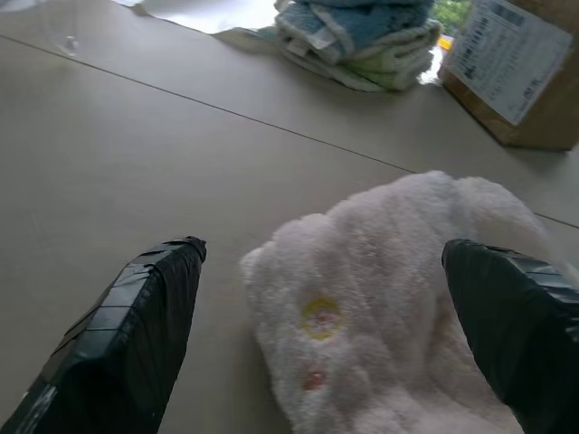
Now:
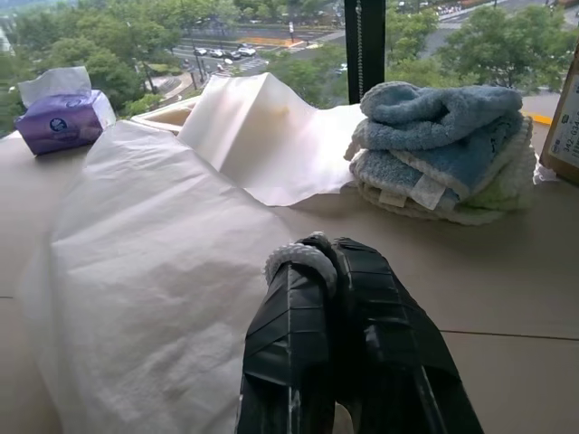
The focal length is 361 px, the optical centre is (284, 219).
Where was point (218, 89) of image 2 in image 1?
out of view
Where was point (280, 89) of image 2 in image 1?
out of view
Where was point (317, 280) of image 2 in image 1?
on the gripper
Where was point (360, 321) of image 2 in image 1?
on the gripper
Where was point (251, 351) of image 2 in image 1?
on the gripper
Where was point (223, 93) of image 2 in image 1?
out of view
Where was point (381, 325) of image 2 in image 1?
on the gripper
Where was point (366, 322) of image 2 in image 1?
on the gripper
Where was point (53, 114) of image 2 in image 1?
out of view
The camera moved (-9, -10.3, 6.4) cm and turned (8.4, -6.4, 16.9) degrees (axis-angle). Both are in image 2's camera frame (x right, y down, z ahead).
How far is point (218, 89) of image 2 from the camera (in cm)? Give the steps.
In image 1: out of view, so can't triangulate
Estimated depth ≈ 40.8 cm
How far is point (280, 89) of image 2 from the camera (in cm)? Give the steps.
In image 1: out of view, so can't triangulate
Estimated depth ≈ 41.0 cm
